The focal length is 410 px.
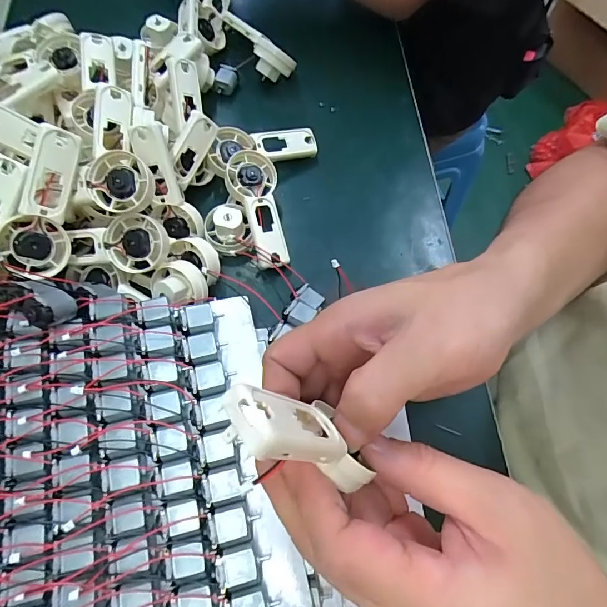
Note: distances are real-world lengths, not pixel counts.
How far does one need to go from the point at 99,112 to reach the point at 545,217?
295mm

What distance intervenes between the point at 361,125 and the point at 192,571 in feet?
1.223

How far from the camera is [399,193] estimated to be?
36.2 centimetres

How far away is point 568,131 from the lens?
1.153m

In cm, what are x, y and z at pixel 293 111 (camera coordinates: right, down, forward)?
(-0.9, -18.5, 39.7)

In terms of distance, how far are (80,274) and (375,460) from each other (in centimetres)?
24.2

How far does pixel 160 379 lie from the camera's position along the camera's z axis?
241 millimetres

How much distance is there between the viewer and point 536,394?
12.50 inches

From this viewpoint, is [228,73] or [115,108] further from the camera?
[228,73]

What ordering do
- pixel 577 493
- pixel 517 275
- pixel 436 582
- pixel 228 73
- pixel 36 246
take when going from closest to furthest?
pixel 436 582 → pixel 517 275 → pixel 36 246 → pixel 577 493 → pixel 228 73

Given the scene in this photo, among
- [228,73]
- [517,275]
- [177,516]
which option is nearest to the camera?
[517,275]

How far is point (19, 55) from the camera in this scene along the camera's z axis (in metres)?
0.315

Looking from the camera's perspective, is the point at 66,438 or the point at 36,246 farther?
the point at 36,246

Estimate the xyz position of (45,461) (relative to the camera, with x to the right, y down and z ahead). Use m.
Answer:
(-0.138, 0.085, 0.221)

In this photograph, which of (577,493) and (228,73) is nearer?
(577,493)

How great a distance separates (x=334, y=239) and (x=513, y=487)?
0.749 feet

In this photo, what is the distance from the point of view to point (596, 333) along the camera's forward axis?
270mm

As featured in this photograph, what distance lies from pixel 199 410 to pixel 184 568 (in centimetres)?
7.7

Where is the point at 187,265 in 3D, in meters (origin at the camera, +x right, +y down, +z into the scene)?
(-0.082, -0.027, 0.291)

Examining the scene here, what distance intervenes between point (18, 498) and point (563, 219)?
333 millimetres

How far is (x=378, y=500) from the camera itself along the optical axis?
18.1 cm

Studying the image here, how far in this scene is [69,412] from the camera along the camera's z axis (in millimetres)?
230

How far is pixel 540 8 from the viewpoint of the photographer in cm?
52.7
